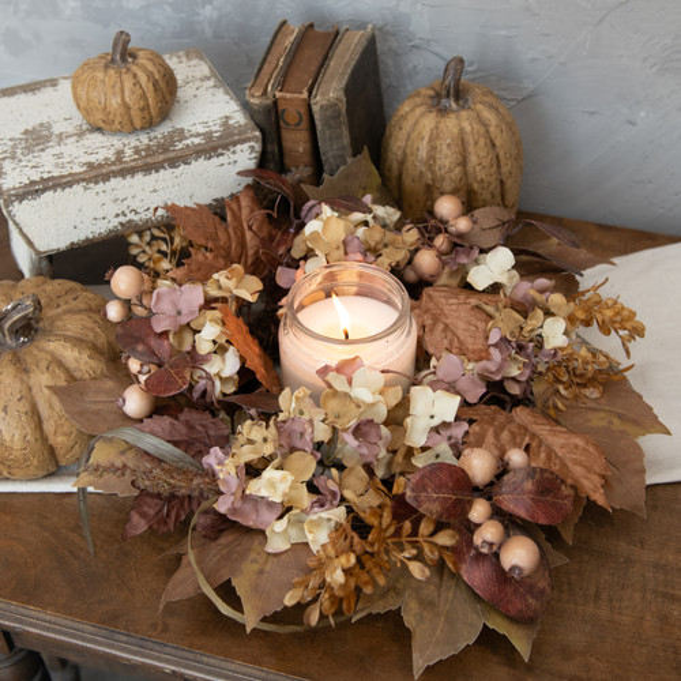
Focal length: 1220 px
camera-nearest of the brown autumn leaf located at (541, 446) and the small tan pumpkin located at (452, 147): brown autumn leaf
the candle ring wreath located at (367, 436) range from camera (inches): 30.4
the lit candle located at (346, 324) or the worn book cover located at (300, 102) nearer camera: lit candle
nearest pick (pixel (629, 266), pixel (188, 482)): pixel (188, 482)
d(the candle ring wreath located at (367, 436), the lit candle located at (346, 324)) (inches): 3.8
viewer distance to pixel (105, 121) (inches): 38.6
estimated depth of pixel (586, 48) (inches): 40.8
